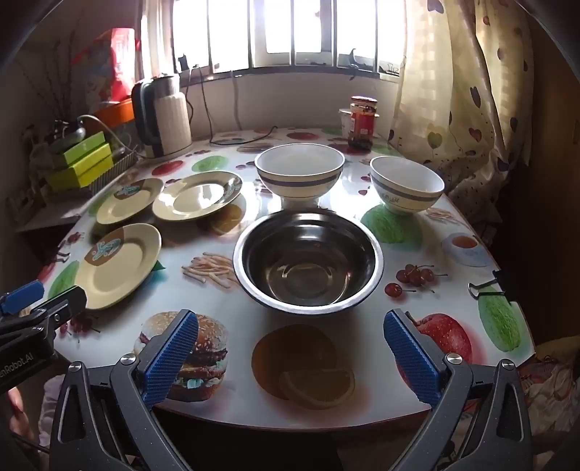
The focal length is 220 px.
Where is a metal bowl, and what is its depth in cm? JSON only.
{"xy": [317, 262], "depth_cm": 22.4}
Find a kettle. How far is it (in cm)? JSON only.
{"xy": [160, 108], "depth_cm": 41.0}
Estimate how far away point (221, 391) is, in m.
0.135
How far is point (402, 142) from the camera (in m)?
0.574
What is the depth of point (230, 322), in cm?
18.1
